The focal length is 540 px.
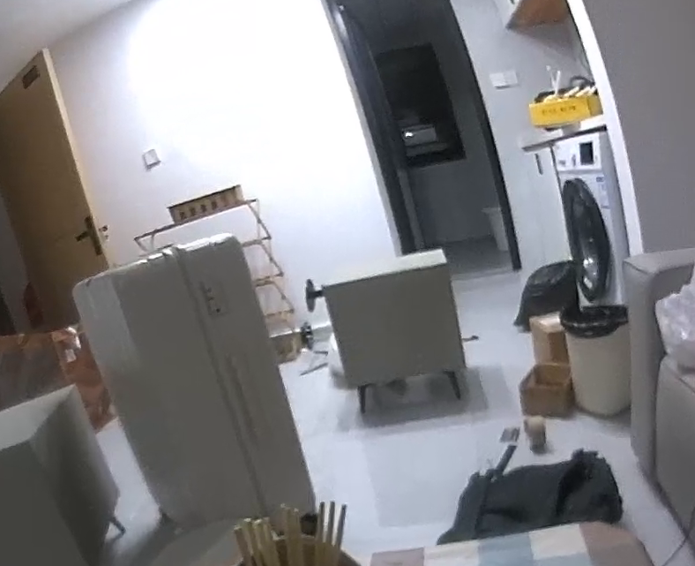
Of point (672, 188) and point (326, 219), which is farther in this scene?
point (326, 219)

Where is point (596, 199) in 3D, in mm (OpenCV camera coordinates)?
(865, -336, 1760)

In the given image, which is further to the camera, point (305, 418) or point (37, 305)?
point (37, 305)

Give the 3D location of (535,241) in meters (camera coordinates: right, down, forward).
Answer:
(1.210, -0.319, 3.386)

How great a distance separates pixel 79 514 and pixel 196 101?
2.393m

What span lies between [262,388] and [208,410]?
0.409 ft

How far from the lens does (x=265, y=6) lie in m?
2.757

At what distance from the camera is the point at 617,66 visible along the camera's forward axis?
1415 mm

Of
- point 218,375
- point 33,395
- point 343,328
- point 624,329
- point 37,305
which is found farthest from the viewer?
point 37,305

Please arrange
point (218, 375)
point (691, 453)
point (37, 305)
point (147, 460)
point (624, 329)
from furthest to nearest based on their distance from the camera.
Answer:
point (37, 305)
point (624, 329)
point (147, 460)
point (218, 375)
point (691, 453)

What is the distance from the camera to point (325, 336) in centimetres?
292.6

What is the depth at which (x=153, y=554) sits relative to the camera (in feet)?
4.025

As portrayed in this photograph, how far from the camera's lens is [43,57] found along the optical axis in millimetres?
2451

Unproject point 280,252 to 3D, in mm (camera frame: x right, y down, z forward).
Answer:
(-356, -167, 2959)

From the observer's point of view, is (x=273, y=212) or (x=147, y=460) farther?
(x=273, y=212)

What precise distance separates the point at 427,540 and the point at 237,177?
7.478ft

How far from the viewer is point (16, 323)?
320.0 centimetres

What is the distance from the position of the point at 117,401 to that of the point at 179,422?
36.0 centimetres

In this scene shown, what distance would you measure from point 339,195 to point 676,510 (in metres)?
2.306

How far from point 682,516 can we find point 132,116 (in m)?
3.101

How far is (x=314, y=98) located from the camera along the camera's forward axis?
2835 millimetres

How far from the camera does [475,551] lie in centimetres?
55.3

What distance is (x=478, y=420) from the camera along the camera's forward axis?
5.394ft
